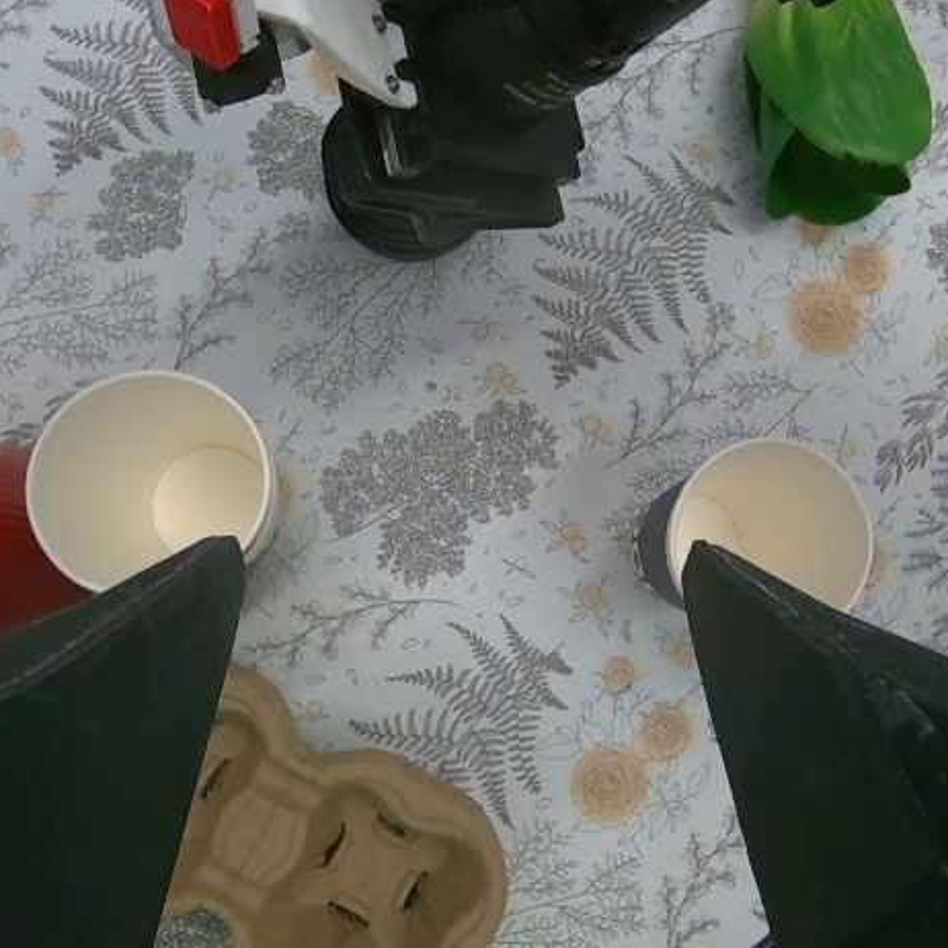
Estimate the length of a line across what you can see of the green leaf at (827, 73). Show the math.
True size ≈ 8.6 cm
Endpoints: (757, 78), (921, 68)
Size in the image = √((921 − 757)² + (78 − 68)²) = 164 px
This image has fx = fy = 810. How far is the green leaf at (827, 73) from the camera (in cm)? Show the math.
Distance = focal length × true size / size in the image = 810 × 8.6 / 164 = 42.5 cm
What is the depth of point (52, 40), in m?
0.451
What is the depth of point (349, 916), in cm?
37.3
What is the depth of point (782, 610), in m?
0.107
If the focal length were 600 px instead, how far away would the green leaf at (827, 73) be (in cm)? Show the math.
Distance = focal length × true size / size in the image = 600 × 8.6 / 164 = 31.5 cm
